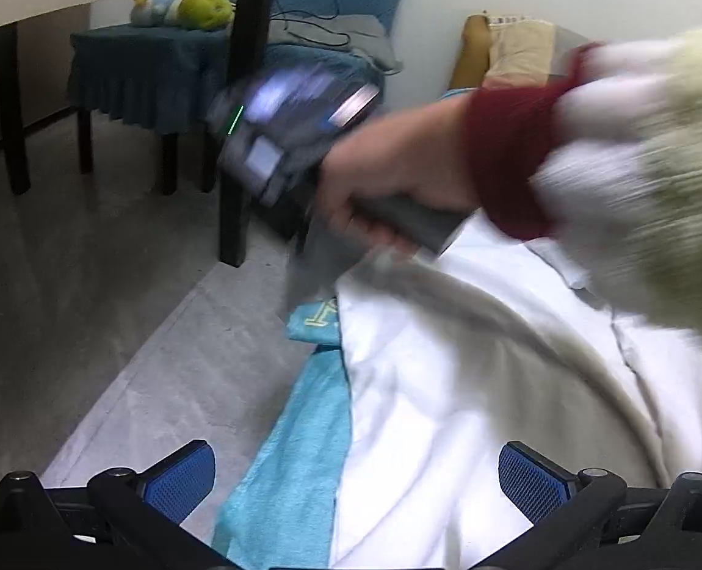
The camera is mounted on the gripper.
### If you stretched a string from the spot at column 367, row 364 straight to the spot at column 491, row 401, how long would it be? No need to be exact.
~85 mm

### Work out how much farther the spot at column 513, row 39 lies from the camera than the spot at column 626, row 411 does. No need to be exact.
~704 mm

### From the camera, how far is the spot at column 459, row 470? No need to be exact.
~237 mm

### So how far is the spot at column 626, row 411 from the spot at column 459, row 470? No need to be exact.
~144 mm

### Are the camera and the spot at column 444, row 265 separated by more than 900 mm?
no

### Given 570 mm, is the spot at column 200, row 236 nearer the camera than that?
no

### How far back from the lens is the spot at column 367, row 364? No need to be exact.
~296 mm

